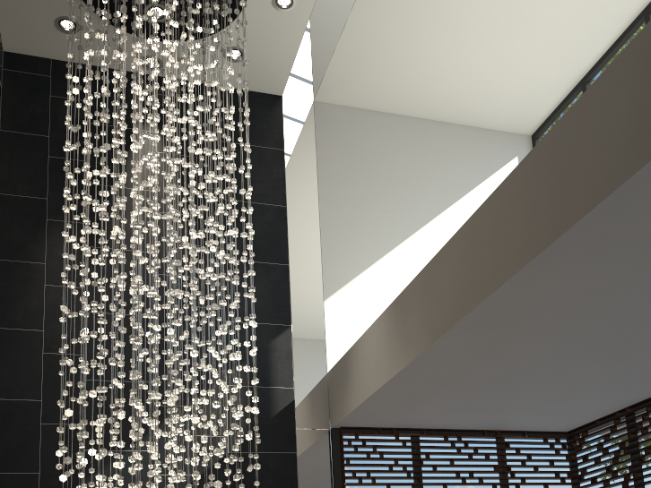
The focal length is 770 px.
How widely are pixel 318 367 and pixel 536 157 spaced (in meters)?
3.38

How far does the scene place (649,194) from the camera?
3105 millimetres

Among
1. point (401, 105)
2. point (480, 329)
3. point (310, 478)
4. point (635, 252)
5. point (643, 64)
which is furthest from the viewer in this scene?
point (401, 105)

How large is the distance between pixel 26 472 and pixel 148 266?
1.77 meters

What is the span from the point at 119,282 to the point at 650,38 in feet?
10.3

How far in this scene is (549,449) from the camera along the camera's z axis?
22.0ft

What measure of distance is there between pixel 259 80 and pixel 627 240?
467 cm

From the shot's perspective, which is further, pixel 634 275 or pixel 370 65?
pixel 370 65

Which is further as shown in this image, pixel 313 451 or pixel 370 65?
pixel 370 65

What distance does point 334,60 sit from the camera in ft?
24.0

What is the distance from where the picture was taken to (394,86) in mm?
7627

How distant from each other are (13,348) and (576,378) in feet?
13.7

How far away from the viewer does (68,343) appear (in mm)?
6078

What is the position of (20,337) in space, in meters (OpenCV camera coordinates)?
(-2.32, 0.71, 6.00)

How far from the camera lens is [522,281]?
379 cm

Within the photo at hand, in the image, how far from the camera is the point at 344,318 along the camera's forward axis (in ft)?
22.5

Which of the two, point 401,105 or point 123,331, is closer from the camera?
point 123,331

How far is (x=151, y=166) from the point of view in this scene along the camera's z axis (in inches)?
233

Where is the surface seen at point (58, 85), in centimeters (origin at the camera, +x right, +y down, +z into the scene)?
(-220, -125, 707)

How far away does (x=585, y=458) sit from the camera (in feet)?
21.5

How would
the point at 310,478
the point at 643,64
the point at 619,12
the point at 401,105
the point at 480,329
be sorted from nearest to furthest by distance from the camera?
the point at 643,64 → the point at 480,329 → the point at 310,478 → the point at 619,12 → the point at 401,105

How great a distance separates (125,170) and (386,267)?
2.37 m

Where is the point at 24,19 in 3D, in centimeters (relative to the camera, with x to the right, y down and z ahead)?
(-233, -167, 677)
